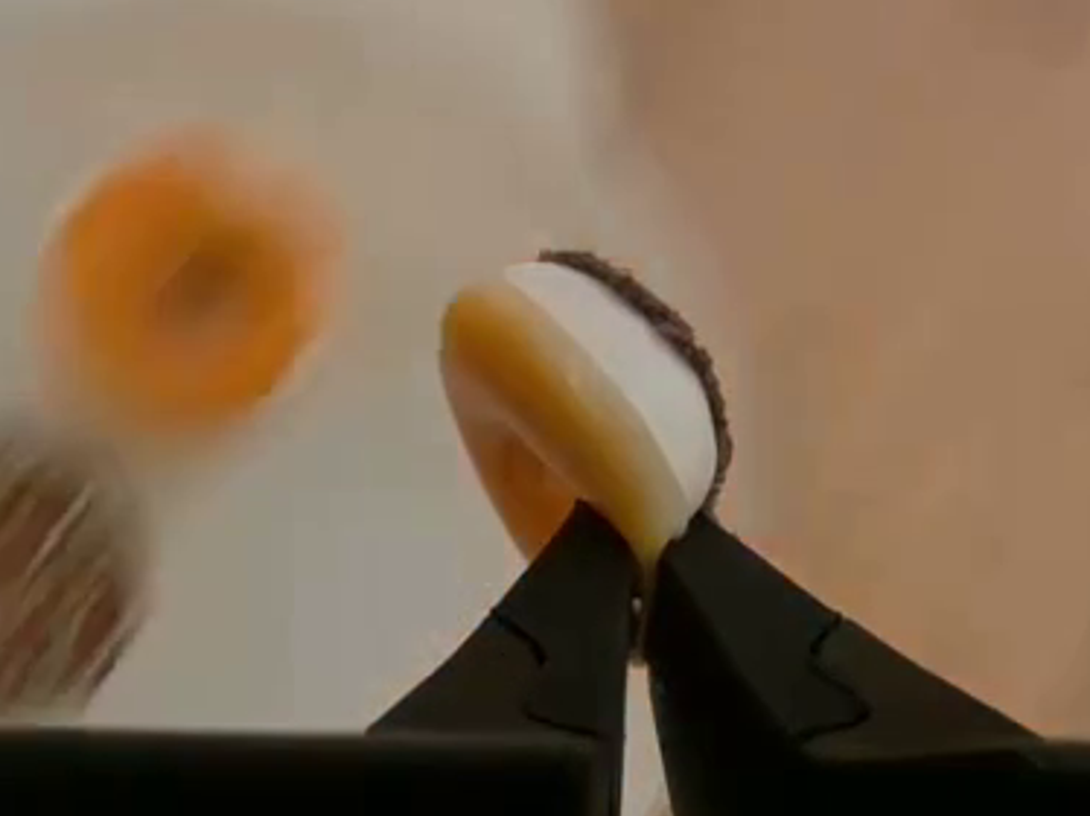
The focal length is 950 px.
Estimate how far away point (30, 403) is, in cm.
15.1
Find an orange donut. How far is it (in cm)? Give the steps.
Location: (196, 243)
Edges: (85, 384), (289, 180)
Size in the image = sqrt((289 - 85)^2 + (384 - 180)^2) = 288 px
Actual size: about 4.7 cm
Distance from the camera = focal length * actual size / size in the image = 950 * 4.7 / 288 = 15.5 cm
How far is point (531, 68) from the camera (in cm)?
18.8
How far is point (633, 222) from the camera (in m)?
0.20
